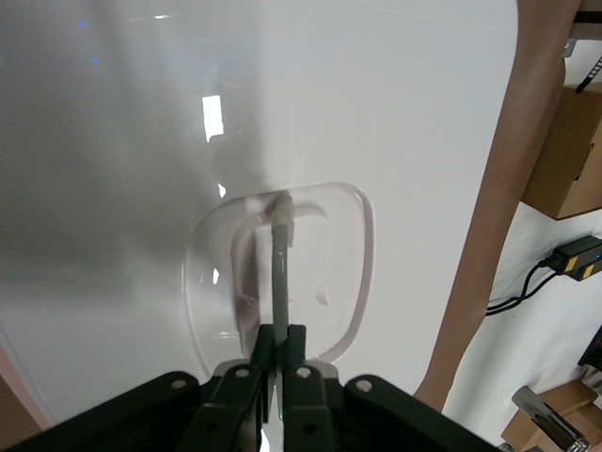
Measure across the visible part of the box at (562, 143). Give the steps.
Real size ≈ 16.4 cm
Opposite edges: (562, 93), (562, 217)
Apparent size = 217 − 93 = 124 px
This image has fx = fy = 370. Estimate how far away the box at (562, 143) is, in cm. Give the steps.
Depth = focal length × real size ÷ apparent size = 370 × 16.4 ÷ 124 = 48.9 cm
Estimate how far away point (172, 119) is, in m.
0.157
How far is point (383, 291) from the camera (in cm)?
28.8
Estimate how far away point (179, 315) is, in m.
0.198
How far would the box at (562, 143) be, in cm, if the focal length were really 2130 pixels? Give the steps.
Depth = focal length × real size ÷ apparent size = 2130 × 16.4 ÷ 124 = 281.7 cm
